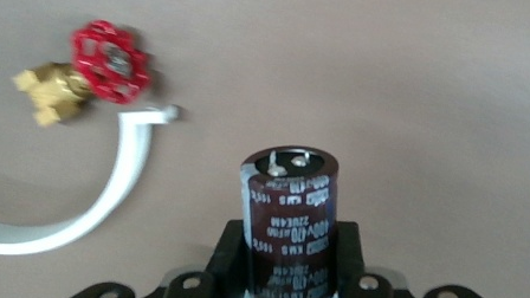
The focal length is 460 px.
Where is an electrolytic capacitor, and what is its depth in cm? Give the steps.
Pixel: (288, 180)
Edges: (245, 231), (335, 231)
Size in pixels = 335 - 245 = 90 px
True size ≈ 2.8 cm
Distance from the camera = focal length · true size / size in pixels = 460 · 2.8 / 90 = 14.3 cm
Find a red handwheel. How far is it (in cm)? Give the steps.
Pixel: (107, 58)
Edges: (84, 27), (136, 96)
Size in pixels = √((136 - 84)² + (96 - 27)²) = 86 px
True size ≈ 4.8 cm
Distance from the camera = focal length · true size / size in pixels = 460 · 4.8 / 86 = 25.7 cm
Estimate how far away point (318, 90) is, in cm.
30.3
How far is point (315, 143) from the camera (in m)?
0.307
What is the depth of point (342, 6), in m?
0.296
